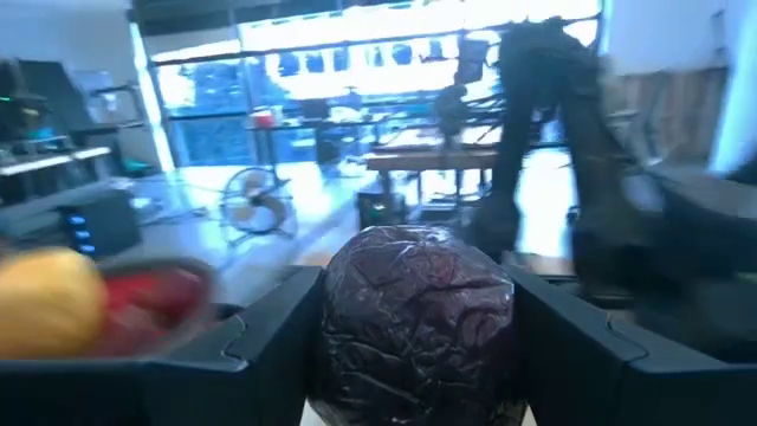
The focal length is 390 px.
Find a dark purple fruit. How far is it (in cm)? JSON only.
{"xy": [416, 310], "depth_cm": 8.3}
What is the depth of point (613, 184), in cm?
34.2
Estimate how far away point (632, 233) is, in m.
0.318
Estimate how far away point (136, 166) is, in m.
4.416
